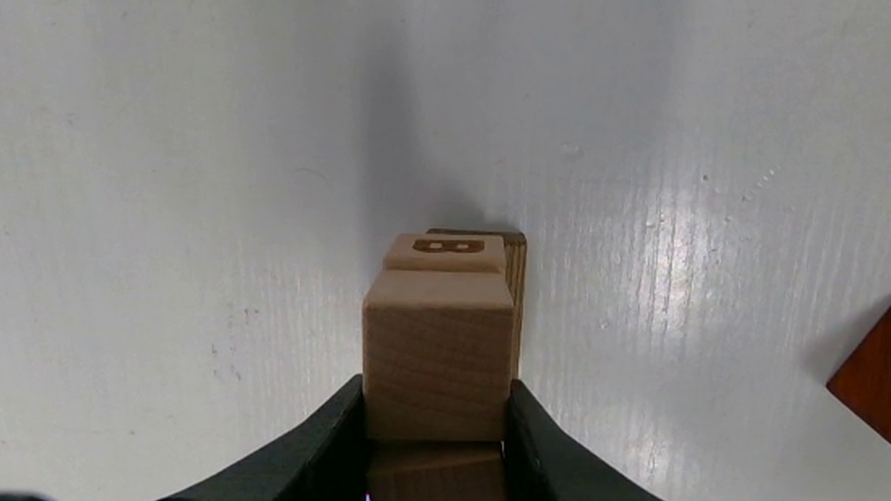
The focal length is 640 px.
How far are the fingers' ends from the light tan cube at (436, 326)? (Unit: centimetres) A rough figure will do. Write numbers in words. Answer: three centimetres
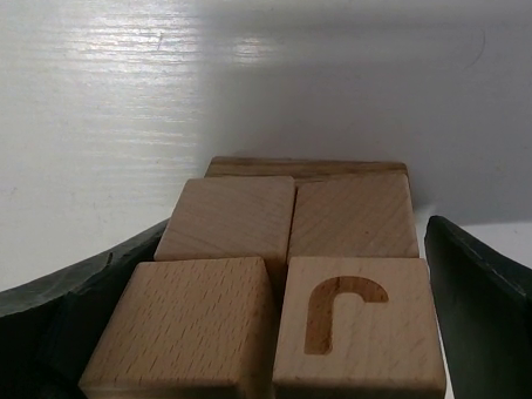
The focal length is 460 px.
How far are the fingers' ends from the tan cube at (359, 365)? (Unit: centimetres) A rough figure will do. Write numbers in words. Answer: seven centimetres
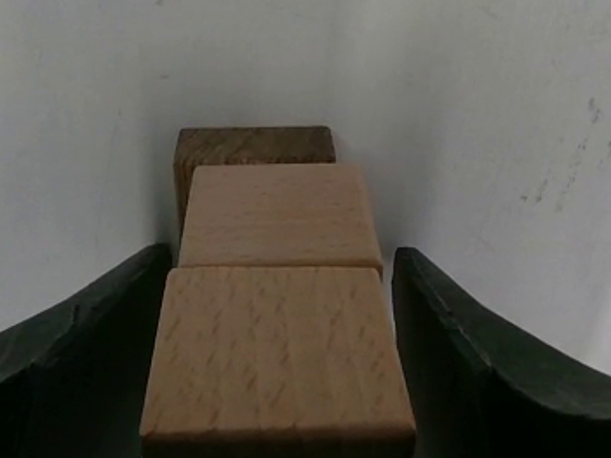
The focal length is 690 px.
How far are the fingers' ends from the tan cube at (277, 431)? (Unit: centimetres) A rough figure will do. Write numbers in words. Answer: eight centimetres
